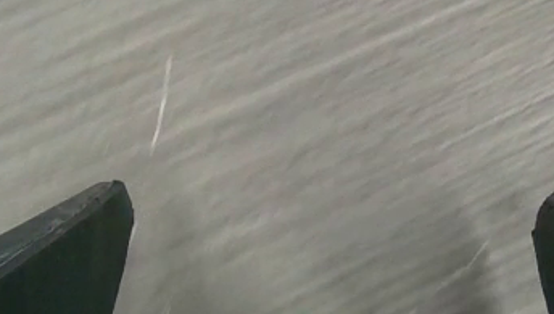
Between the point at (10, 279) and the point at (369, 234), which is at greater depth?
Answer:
The point at (369, 234).
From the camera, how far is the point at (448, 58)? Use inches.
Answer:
Looks like 8.1 inches.
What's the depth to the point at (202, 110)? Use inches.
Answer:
Depth: 8.1 inches.
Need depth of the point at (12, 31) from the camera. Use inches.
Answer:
Its depth is about 8.8 inches.
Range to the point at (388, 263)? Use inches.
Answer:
7.3 inches from the camera.
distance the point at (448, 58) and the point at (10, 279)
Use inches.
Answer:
Best guess: 5.6 inches.
